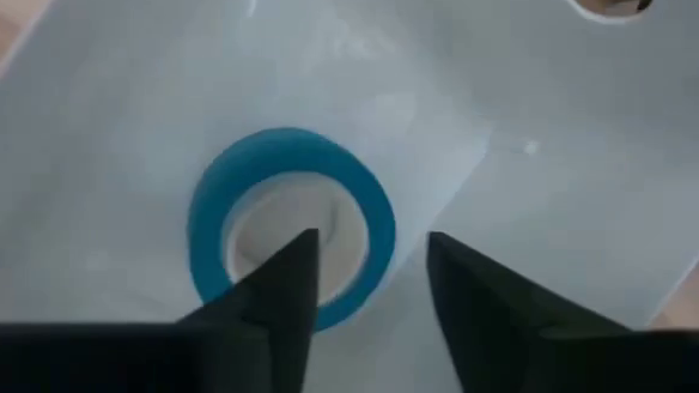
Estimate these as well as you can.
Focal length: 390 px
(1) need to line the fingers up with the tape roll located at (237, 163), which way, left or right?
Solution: Confirmed: left.
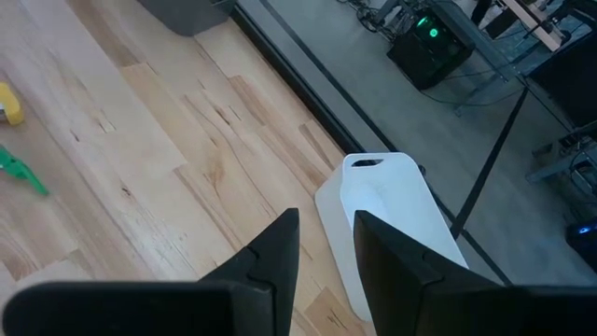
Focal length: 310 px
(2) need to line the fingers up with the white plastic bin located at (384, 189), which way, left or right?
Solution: Confirmed: right.
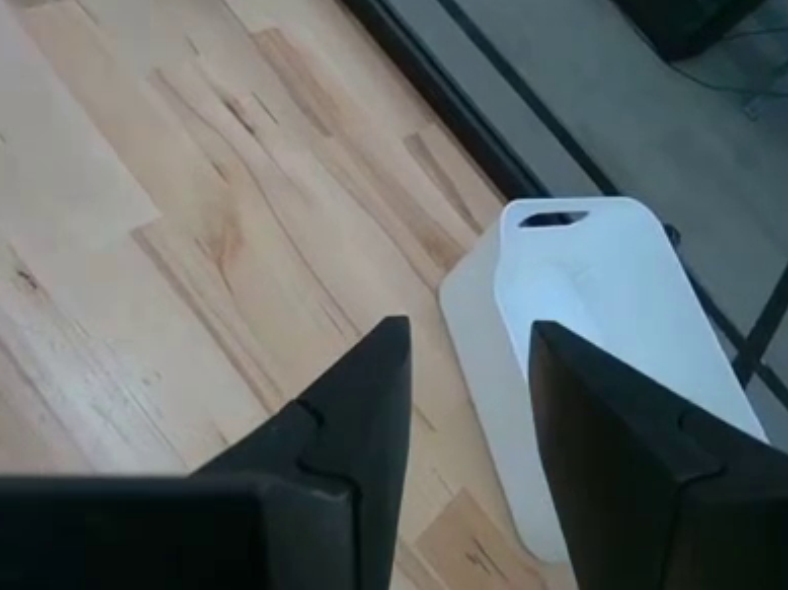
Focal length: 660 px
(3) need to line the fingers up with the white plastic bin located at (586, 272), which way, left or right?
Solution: Confirmed: right.
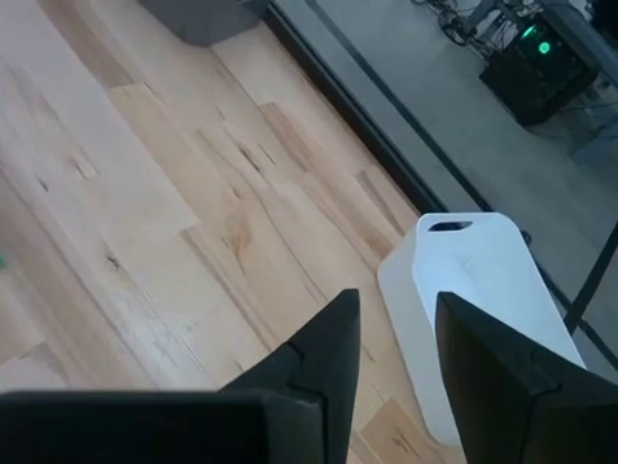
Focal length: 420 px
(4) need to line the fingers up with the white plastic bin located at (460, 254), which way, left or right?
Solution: Confirmed: right.
